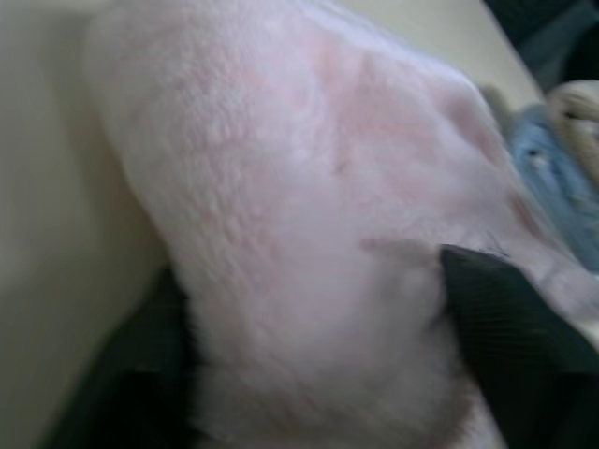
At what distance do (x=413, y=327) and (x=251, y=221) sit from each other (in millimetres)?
44

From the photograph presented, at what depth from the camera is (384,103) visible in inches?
5.37

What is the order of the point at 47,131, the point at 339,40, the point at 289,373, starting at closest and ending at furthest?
the point at 289,373 → the point at 47,131 → the point at 339,40

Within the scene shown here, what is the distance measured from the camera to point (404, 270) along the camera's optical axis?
9.2cm

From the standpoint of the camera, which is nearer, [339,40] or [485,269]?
[485,269]

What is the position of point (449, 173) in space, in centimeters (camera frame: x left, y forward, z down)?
(-5.8, 14.3, -2.1)

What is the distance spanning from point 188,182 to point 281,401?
0.042 meters

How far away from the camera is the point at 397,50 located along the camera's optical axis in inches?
5.98

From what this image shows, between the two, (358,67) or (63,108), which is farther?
(358,67)

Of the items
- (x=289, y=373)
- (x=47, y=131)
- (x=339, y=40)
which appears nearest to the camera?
(x=289, y=373)

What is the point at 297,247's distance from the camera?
6.9cm

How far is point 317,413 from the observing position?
0.065 metres

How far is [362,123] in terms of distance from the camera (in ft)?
0.419

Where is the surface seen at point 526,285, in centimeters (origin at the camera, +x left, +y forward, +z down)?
(-4.5, 7.3, 1.2)

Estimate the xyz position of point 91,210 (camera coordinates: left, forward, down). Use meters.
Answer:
(0.047, 0.084, -0.004)

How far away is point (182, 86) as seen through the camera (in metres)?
0.073

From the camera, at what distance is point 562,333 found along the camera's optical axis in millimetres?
65

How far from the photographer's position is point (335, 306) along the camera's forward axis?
71mm

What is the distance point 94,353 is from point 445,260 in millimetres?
81

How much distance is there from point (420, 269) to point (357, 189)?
0.028 m

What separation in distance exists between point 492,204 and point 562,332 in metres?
0.102

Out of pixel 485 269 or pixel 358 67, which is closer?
pixel 485 269
